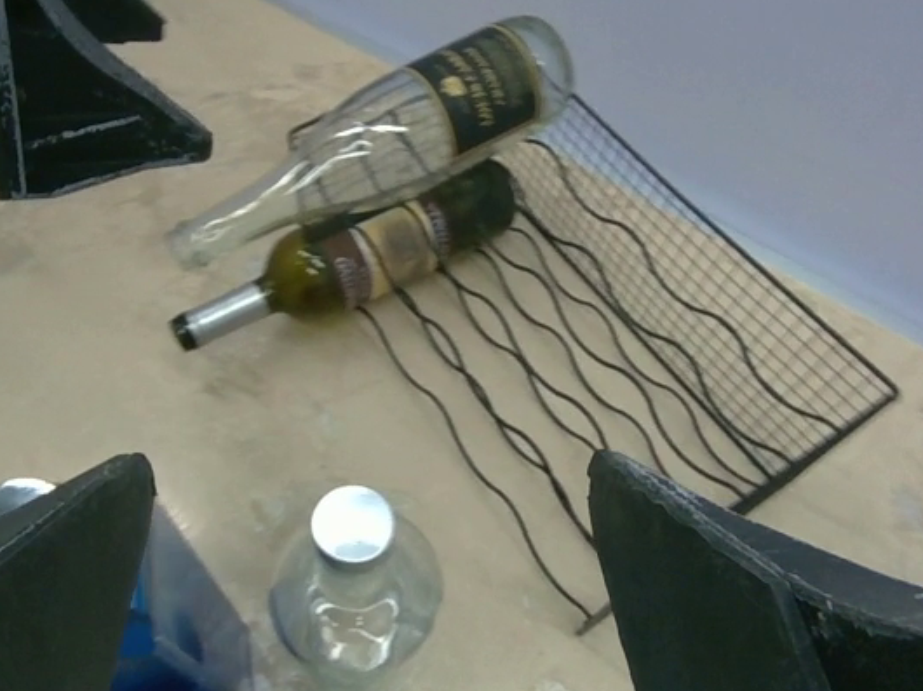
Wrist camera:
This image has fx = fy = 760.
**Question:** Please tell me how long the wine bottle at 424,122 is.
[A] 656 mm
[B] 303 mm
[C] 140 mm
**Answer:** [B] 303 mm

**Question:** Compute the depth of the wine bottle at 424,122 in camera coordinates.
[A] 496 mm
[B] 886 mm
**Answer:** [A] 496 mm

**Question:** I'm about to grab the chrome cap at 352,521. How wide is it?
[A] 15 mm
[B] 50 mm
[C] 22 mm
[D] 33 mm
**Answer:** [D] 33 mm

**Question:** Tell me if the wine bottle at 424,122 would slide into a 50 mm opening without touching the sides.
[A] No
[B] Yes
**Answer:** [A] No

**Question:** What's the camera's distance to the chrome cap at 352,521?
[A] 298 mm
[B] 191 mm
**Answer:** [A] 298 mm

